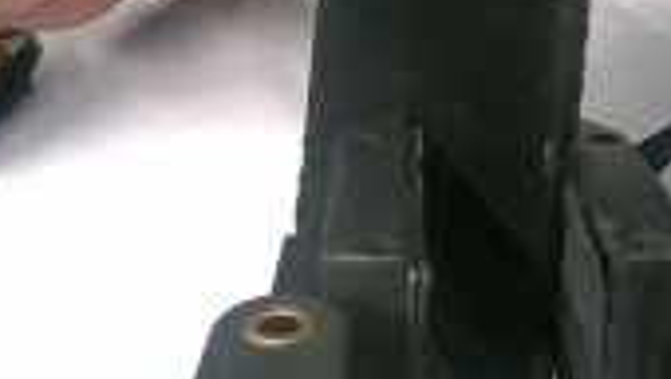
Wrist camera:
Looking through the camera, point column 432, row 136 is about 9.5 centimeters away.
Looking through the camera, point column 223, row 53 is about 25.0 centimeters away.
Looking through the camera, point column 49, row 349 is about 22.0 centimeters away.
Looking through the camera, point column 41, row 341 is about 22.4 centimeters away.
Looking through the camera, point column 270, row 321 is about 6.9 centimeters away.
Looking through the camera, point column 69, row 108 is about 27.7 centimeters away.
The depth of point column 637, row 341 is 6.9 centimeters.
